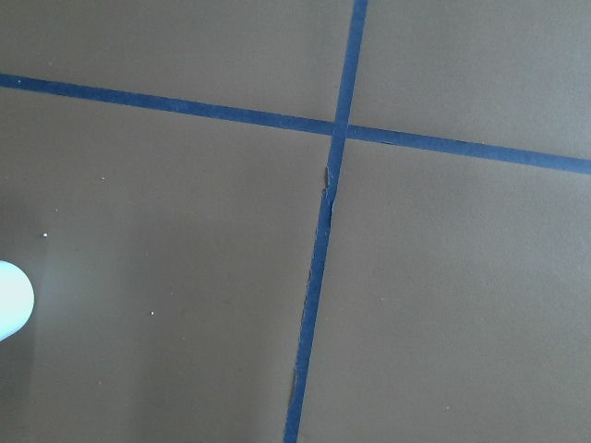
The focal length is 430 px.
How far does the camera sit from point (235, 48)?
31.7 cm

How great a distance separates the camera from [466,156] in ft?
1.02

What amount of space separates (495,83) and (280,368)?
0.26m

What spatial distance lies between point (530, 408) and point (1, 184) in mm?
425

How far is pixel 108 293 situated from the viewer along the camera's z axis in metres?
0.32

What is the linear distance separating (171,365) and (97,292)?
0.254 feet

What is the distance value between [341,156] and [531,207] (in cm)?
14.3

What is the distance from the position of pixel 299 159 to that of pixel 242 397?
18.1 cm

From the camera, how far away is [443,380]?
31.0cm

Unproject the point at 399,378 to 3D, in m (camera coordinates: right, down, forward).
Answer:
(0.075, 0.116, 0.311)

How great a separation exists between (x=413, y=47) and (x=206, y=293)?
23.6 cm

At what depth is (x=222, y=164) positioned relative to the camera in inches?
12.44

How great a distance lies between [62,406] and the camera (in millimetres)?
318

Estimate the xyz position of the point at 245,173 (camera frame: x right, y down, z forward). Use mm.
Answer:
(-38, -34, 316)

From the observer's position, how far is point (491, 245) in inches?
12.21

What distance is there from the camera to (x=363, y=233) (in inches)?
12.32

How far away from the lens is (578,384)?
308mm

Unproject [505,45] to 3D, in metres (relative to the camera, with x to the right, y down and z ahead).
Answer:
(0.152, -0.127, 0.311)
